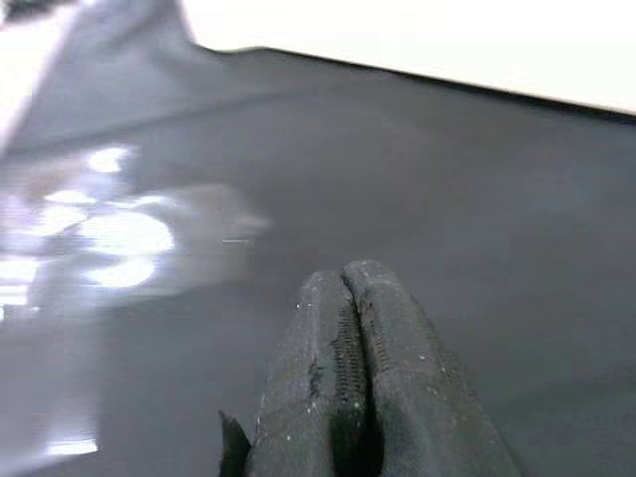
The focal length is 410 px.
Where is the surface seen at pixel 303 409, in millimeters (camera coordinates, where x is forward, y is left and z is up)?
(58, 3, -25)

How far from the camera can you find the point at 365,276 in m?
0.08

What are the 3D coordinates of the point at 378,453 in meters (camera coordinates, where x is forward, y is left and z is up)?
(0.060, -0.008, -0.032)

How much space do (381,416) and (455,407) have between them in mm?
11

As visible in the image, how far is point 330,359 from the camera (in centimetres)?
6.4

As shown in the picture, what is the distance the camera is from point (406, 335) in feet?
0.22

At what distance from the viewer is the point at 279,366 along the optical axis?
67 millimetres

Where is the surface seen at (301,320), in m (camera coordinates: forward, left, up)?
(0.073, 0.004, -0.015)

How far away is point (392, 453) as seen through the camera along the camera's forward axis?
0.05 meters

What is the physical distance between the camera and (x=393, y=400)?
5.7cm

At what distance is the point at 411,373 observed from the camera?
6.0 centimetres

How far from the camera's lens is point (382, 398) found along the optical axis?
59 millimetres

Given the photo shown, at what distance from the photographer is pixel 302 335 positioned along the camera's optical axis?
69 mm
